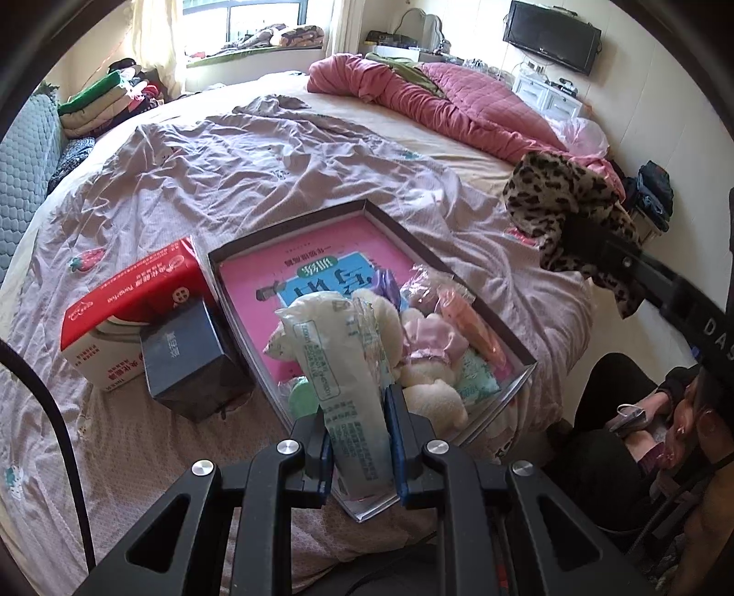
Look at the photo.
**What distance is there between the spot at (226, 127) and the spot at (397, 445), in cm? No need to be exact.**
84cm.

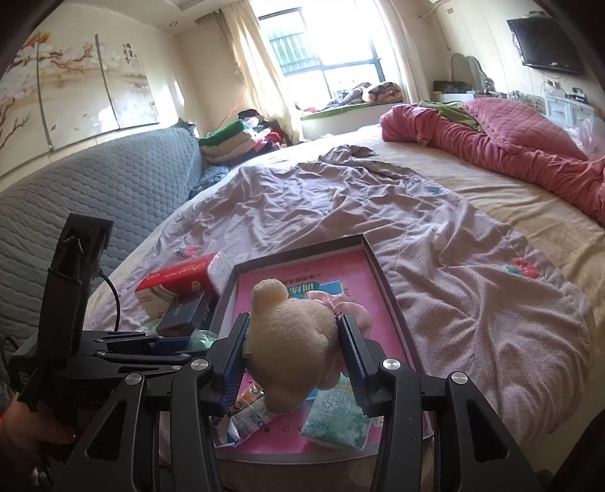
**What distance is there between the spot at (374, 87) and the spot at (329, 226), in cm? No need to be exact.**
297cm.

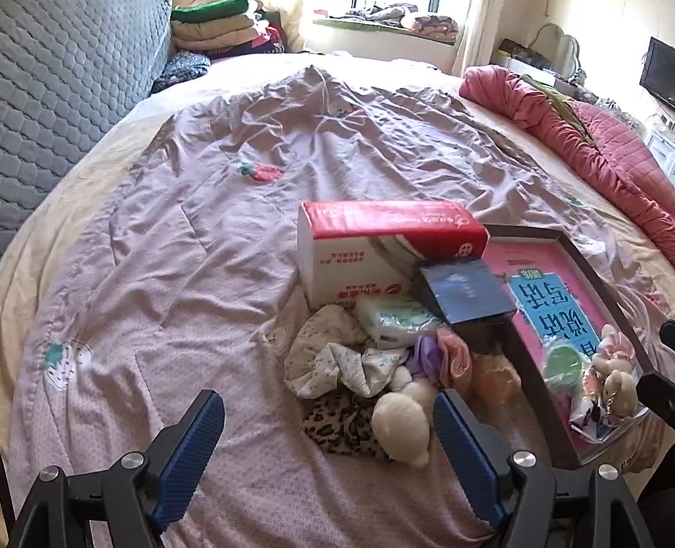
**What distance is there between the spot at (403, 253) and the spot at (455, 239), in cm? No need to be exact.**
6cm.

